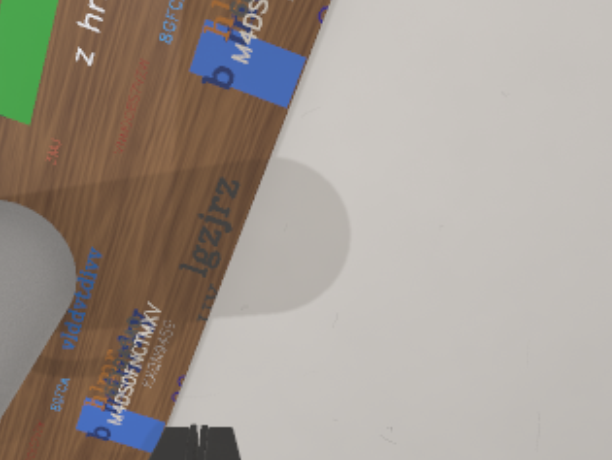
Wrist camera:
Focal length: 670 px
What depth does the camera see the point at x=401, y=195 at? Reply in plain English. Somewhere near 0.316 m.
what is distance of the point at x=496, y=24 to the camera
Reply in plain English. Maybe 0.295 m.
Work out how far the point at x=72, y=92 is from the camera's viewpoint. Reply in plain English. It's roughly 0.289 m from the lens.
